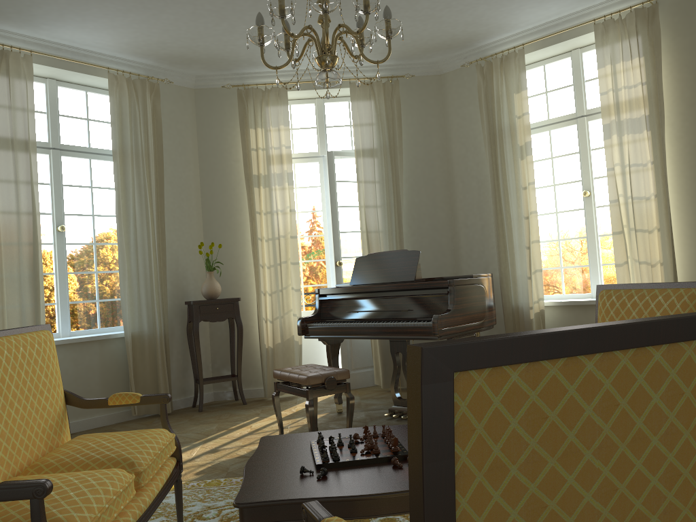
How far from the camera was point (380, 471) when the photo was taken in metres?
2.19

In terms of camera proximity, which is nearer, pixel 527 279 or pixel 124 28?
pixel 124 28

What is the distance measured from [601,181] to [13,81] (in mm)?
5535

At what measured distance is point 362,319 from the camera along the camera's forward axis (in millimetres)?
5146

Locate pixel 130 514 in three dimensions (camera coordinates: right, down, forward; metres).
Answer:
(-0.78, 0.91, 2.17)

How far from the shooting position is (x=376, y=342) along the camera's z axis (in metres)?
6.54

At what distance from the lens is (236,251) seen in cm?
672

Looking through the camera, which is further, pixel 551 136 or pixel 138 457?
pixel 551 136

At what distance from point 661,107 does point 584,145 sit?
984 mm

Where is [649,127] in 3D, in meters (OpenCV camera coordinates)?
(2.62, -1.16, 5.23)

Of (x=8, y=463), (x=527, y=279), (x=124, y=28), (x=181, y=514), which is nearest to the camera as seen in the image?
(x=8, y=463)

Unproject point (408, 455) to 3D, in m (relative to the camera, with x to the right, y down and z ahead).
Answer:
(0.09, 0.28, 0.87)

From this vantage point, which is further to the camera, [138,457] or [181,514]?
[181,514]

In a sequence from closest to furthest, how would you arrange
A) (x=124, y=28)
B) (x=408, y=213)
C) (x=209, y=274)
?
(x=124, y=28) → (x=209, y=274) → (x=408, y=213)

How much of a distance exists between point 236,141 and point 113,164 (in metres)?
1.46

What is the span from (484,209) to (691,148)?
2.05 metres

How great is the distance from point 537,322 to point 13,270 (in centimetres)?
481

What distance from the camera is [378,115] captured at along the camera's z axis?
6.68 metres

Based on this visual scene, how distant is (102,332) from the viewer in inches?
240

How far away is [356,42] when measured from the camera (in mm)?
2901

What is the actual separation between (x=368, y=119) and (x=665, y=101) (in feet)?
9.55

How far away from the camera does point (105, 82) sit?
20.1 feet

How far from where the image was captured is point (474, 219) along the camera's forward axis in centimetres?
663
